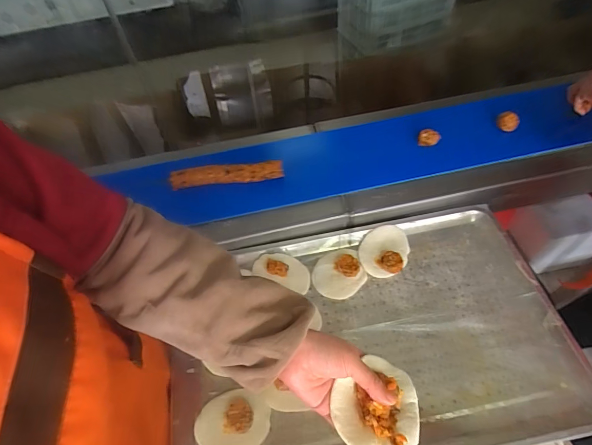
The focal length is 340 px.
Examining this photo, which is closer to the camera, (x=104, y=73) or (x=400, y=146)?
(x=400, y=146)

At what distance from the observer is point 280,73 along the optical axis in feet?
5.689

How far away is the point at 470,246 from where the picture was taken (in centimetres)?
63.5

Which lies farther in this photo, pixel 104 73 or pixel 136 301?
pixel 104 73

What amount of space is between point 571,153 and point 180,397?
0.859m

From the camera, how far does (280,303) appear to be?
343 millimetres

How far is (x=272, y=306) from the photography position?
0.337 meters

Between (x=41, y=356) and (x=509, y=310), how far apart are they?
0.625 metres

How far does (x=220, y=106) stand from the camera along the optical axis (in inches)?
66.39

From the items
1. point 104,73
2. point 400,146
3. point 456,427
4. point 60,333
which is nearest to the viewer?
point 60,333

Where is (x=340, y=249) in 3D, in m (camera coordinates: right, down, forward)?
(0.085, 0.052, 0.652)

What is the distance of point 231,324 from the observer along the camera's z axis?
1.047 feet

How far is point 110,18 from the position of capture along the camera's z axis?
1642 mm

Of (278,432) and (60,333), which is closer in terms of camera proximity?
(60,333)

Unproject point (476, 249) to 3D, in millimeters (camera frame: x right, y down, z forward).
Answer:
(333, 50, 630)

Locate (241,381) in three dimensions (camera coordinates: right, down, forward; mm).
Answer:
(-52, 153, 330)

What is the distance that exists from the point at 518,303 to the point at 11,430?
648 mm

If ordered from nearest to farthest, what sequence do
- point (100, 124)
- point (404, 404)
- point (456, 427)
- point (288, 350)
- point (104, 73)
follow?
1. point (288, 350)
2. point (404, 404)
3. point (456, 427)
4. point (100, 124)
5. point (104, 73)

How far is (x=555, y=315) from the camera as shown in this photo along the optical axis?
0.549 meters

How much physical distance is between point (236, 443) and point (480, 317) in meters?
0.431

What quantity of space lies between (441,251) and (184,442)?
1.732ft

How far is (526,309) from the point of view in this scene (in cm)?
56.0

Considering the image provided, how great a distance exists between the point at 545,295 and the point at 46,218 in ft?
2.256
